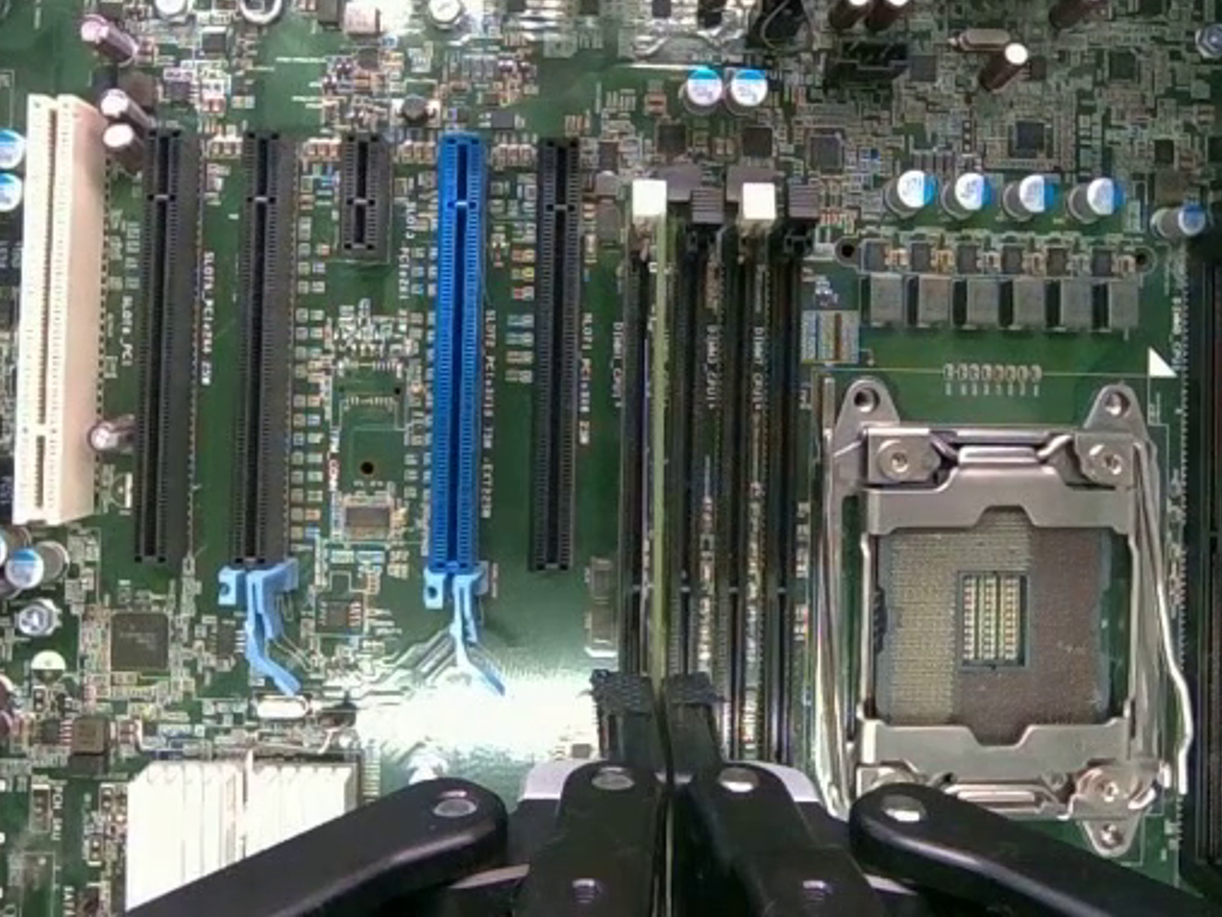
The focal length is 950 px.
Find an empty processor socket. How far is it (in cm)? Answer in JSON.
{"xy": [992, 593], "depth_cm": 20.4}
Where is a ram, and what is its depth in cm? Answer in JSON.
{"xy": [653, 436], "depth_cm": 20.2}
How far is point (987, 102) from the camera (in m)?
0.21
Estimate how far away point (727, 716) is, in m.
0.20
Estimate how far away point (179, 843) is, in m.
0.19
